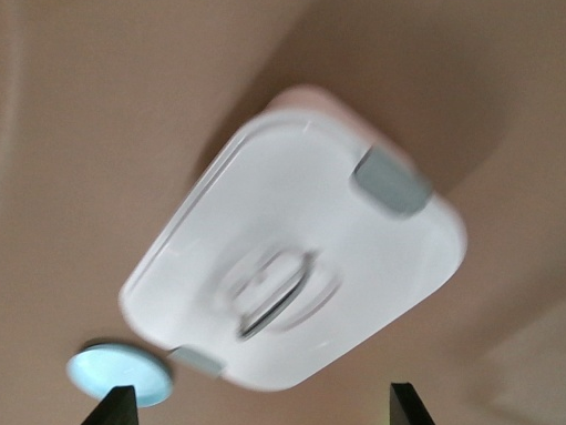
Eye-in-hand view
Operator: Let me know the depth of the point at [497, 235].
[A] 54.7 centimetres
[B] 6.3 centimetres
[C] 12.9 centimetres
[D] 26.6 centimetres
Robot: [A] 54.7 centimetres
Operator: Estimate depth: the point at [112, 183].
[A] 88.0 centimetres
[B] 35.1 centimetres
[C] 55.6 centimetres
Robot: [C] 55.6 centimetres
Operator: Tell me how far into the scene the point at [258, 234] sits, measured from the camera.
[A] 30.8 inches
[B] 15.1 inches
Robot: [B] 15.1 inches
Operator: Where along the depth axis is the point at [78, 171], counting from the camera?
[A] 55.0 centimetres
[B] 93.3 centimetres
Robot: [A] 55.0 centimetres
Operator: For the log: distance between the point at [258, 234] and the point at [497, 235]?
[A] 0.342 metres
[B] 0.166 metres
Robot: [A] 0.342 metres
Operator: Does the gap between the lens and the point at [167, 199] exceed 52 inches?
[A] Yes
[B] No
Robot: [B] No
